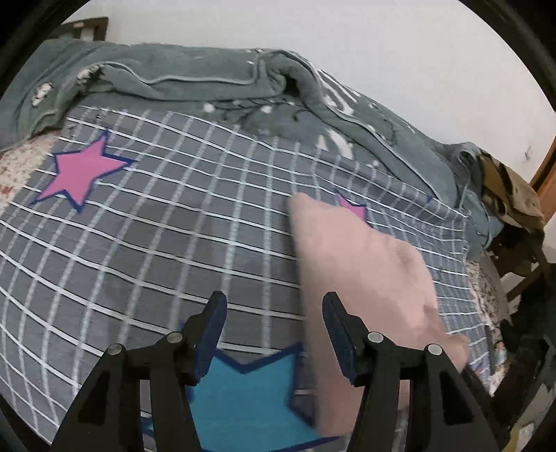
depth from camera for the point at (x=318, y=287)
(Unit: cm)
21.8
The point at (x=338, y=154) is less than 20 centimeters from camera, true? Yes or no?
no
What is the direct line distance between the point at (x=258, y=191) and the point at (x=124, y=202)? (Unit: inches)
7.6
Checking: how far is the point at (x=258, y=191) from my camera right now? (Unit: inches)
12.4
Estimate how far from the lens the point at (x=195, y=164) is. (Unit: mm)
306
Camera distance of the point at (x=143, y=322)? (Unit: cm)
14.9
